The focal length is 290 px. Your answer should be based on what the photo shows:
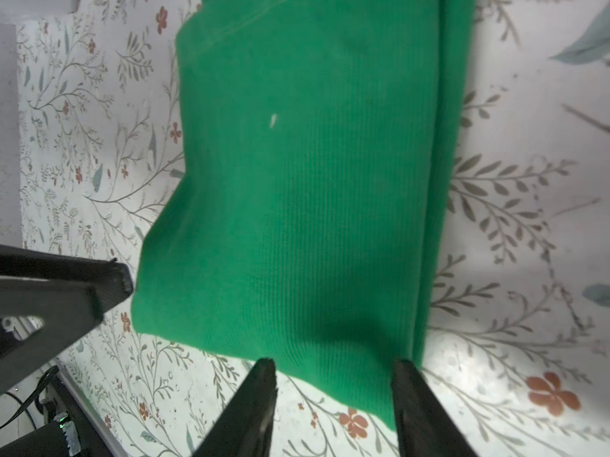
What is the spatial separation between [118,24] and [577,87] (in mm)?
329

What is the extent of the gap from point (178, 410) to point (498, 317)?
0.253 m

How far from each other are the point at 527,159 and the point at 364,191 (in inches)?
2.24

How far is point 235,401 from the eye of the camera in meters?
0.078

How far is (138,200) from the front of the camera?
0.263 metres

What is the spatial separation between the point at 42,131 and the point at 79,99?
129mm

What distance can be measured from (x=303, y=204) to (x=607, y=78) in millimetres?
102

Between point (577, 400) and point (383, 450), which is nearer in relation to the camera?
point (577, 400)

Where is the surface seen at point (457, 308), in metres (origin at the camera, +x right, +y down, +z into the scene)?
(0.061, 0.029, 0.111)

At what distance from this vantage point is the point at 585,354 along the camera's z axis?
8.8 cm

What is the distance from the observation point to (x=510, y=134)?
93mm

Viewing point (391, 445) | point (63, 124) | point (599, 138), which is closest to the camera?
point (599, 138)

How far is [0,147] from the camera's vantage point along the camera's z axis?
51.2 centimetres

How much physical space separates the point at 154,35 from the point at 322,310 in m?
0.236

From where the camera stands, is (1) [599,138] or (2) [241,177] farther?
(2) [241,177]

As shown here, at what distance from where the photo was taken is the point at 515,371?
10.1cm

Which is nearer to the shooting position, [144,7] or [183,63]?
[183,63]

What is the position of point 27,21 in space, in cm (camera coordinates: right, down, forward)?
(-35.2, -24.9, 39.5)

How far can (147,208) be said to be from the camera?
25.5 centimetres

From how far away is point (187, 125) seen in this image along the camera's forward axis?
0.532 feet

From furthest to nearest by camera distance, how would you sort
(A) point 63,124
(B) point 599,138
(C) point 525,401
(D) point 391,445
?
(A) point 63,124, (D) point 391,445, (C) point 525,401, (B) point 599,138

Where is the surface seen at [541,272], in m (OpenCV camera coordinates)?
(0.082, 0.014, 0.093)

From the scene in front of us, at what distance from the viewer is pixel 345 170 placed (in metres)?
0.101
